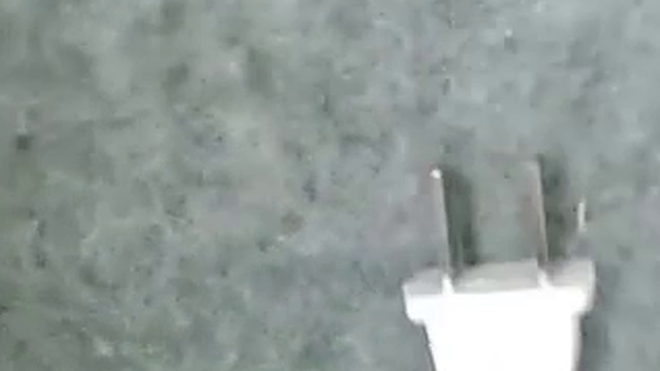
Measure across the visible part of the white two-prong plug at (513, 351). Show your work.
Physical size ≈ 2.1 cm
Edges: (427, 340), (578, 360)
Size in the image = √((578 − 427)² + (360 − 340)²) = 152 px
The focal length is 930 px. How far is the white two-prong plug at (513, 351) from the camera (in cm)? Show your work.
Distance from the camera = focal length × physical size ÷ size in the image = 930 × 2.1 ÷ 152 = 12.8 cm
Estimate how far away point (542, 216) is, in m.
0.12
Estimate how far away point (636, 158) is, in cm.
12.0
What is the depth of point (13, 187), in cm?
14.1
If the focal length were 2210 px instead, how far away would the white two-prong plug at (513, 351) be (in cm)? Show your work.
Distance from the camera = focal length × physical size ÷ size in the image = 2210 × 2.1 ÷ 152 = 30.5 cm
